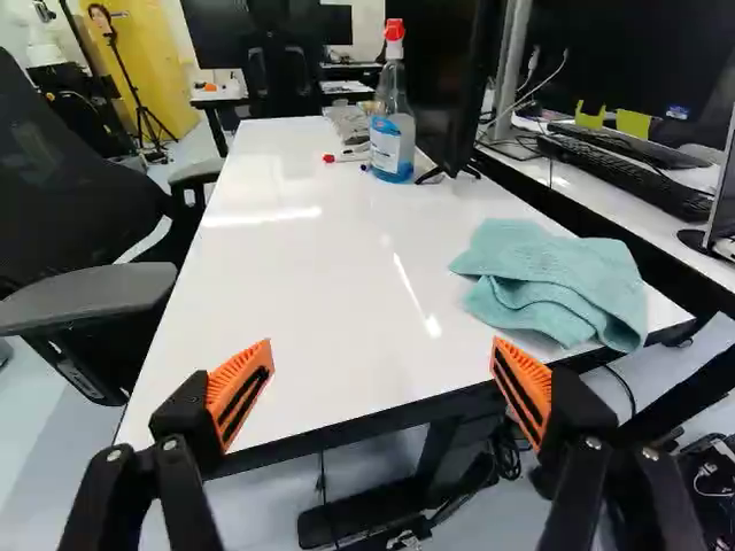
Point (626, 513) is at a depth of 9.9 cm.
Looking through the camera, the spray bottle near (391, 121) is about 54.4 cm away.
In this image, point (392, 192) is behind the monitor near (450, 80) by roughly 10.0 cm.
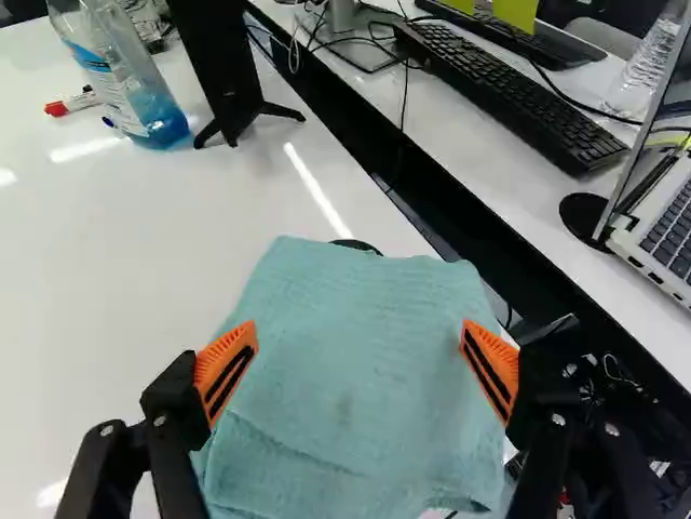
The bottle near (126, 87) is at a depth of 27.1 cm.
Looking through the camera, the towel near (351, 351) is about 18.8 cm away.
In this image, point (348, 120) is behind point (322, 125) by roughly 6.0 cm.
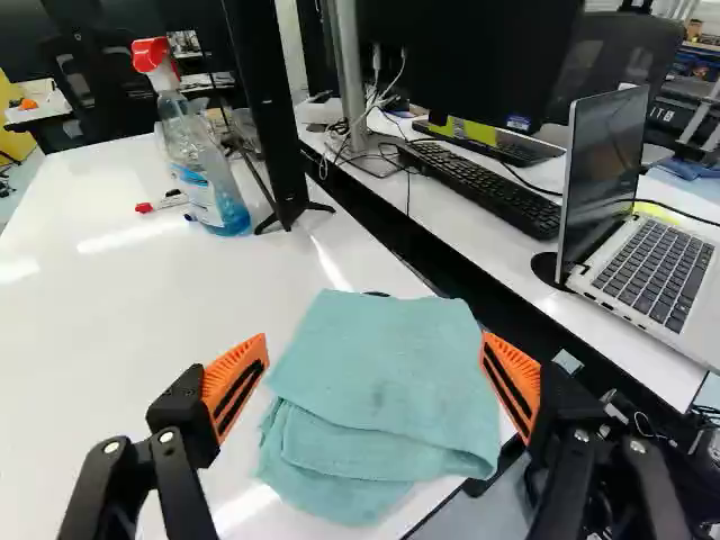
The folded pale green towel near (378, 394) is at a depth of 24.8 cm.
Looking through the camera, the spray bottle near (199, 158) is about 40.2 cm away.
In this image, the laptop near (646, 259) is behind the white table near (102, 338) by roughly 7.5 cm.
